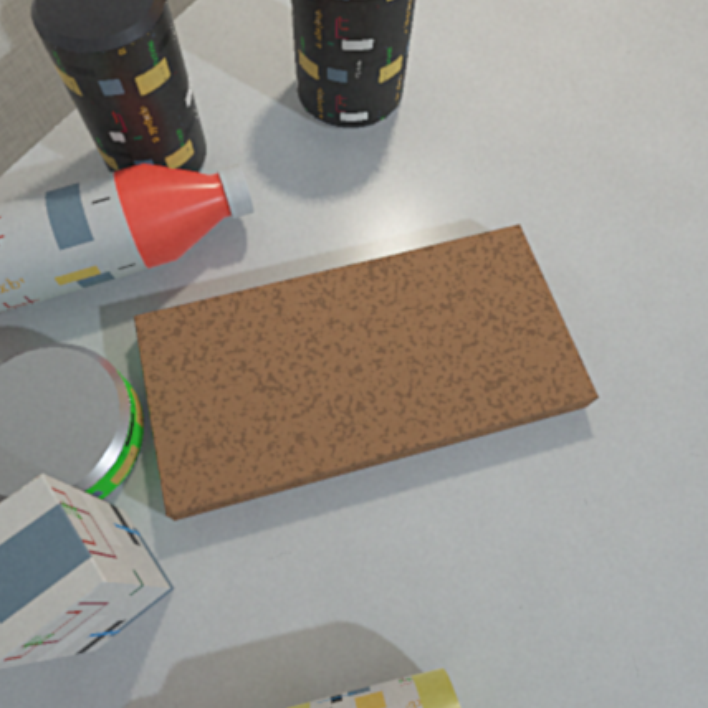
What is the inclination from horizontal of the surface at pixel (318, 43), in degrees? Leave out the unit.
90

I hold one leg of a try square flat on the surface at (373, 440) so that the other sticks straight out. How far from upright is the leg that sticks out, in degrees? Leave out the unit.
0

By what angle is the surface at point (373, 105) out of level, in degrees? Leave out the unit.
90

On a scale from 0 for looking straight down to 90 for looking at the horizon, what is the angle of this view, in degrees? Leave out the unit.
21

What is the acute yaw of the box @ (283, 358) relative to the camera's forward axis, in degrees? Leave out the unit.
69

